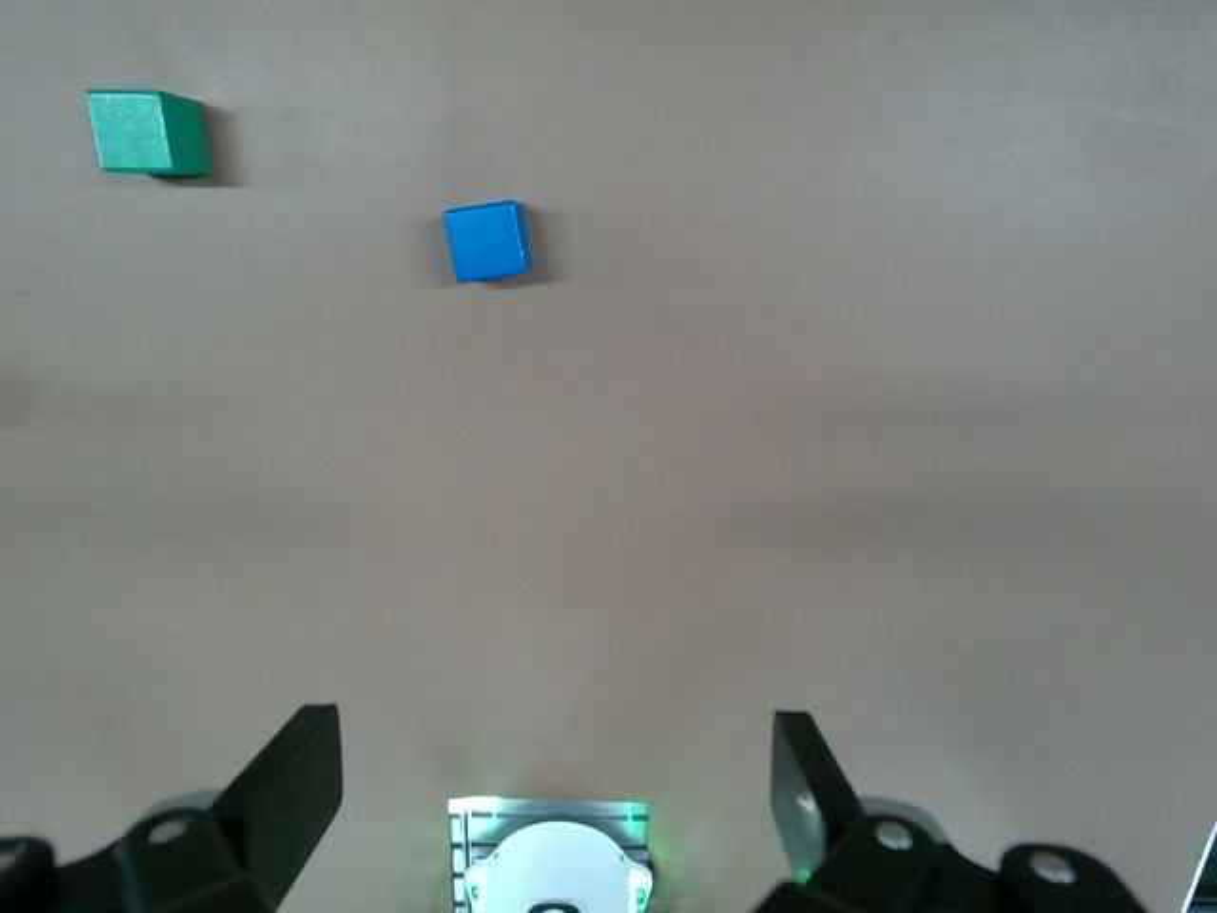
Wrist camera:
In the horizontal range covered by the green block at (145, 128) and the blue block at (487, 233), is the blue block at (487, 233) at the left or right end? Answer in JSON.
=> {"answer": "right"}
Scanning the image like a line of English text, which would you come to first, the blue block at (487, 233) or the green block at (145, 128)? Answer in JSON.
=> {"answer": "the green block"}
